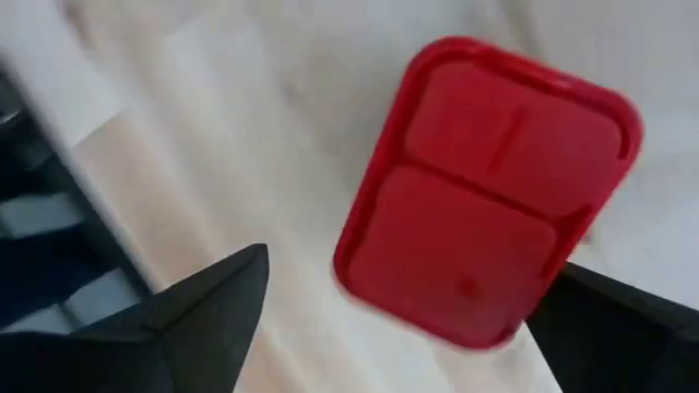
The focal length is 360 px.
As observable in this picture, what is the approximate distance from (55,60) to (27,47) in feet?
0.06

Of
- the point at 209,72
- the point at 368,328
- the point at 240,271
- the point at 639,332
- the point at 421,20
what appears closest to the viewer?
the point at 639,332

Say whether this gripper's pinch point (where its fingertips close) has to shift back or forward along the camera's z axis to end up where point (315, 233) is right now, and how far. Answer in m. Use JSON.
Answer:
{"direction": "forward", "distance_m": 0.073}

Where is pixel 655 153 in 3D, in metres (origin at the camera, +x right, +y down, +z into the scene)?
(0.116, -0.017, 0.136)

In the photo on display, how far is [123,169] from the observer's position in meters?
0.20

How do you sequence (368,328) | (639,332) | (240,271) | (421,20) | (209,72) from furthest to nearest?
1. (368,328)
2. (209,72)
3. (421,20)
4. (240,271)
5. (639,332)

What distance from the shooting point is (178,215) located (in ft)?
0.65

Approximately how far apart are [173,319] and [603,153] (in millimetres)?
83

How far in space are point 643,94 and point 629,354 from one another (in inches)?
4.38

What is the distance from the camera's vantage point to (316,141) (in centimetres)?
16.6

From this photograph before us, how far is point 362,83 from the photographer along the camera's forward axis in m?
0.15

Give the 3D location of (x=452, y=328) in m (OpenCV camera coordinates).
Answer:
(0.022, 0.030, 0.080)

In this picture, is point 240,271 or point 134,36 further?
point 134,36

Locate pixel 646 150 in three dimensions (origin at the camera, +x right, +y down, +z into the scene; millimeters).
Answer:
(113, -19, 136)

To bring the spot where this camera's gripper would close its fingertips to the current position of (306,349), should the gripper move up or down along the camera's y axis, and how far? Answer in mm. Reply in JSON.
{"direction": "down", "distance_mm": 71}

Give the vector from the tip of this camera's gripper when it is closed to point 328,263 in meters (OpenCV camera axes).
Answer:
(-0.025, 0.016, 0.077)

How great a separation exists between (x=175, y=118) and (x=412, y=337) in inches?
6.63

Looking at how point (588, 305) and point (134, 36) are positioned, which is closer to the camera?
point (588, 305)

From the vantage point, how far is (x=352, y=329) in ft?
0.64

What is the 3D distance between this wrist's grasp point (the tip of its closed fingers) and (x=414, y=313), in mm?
30

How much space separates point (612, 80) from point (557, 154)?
94 millimetres

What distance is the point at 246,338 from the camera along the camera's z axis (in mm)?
91

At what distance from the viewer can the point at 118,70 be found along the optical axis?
0.18m

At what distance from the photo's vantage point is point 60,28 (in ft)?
0.58

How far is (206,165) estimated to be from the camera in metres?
0.18
